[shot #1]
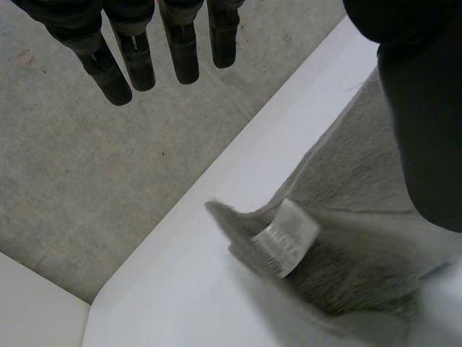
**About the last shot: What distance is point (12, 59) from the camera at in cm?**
52.9

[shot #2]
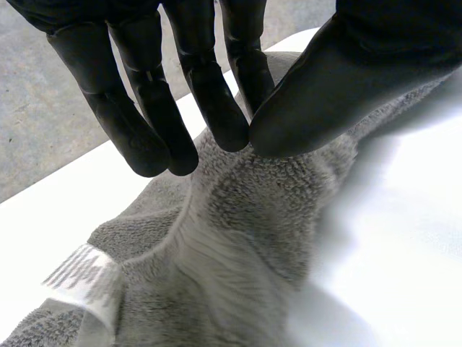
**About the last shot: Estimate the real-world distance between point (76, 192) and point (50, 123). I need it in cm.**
22.7

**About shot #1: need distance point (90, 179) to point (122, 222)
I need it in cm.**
11.7

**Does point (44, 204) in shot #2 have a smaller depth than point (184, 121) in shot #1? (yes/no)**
yes

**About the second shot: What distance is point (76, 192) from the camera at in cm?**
49.1

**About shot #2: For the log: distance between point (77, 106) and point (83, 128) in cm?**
5.0

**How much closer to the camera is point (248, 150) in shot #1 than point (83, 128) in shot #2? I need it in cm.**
8.6

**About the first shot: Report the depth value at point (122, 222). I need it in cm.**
63.8

